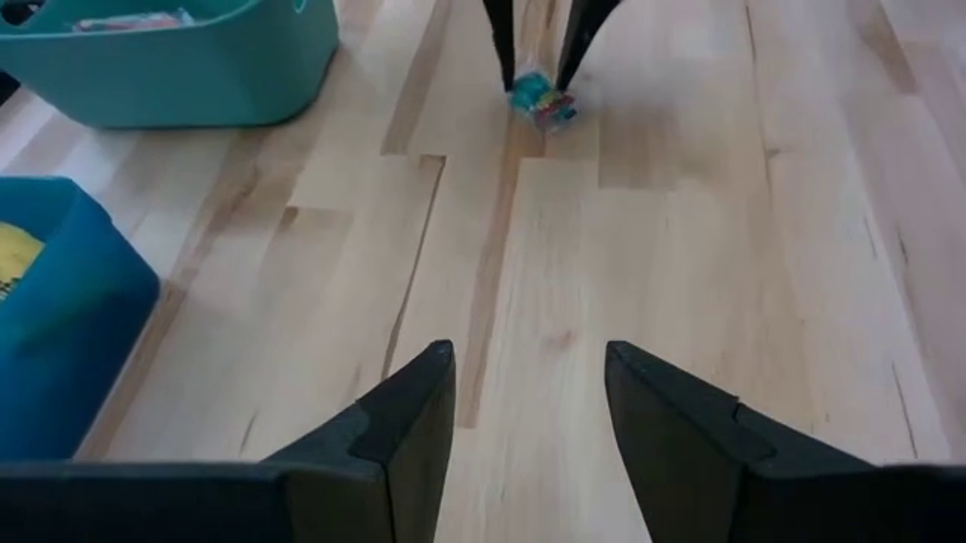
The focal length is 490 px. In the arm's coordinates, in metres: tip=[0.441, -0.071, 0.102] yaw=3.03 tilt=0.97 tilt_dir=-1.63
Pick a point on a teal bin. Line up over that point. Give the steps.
Teal bin: pixel (230, 70)
Going straight down, the gripper lands at: (534, 472)
Error right in the image ~ -0.159 m
Error up in the image ~ 0.207 m
Image right, in the arm's axes = (cos(yaw), sin(yaw)) = (cos(3.03), sin(3.03)) = (-0.994, 0.111)
Image up, in the arm's axes = (-sin(yaw), cos(yaw)) = (-0.111, -0.994)
Move = error right * image right + error up * image up = -0.159 * (-0.994, 0.111) + 0.207 * (-0.111, -0.994) = (0.135, -0.223) m
Goal = tip + move = (0.441, -0.071) + (0.135, -0.223) = (0.576, -0.294) m
Length of the move = sqrt(0.135**2 + (-0.223)**2) = 0.261 m
Lined up before moving (within 0.02 m)? 0.261 >= 0.02, so no
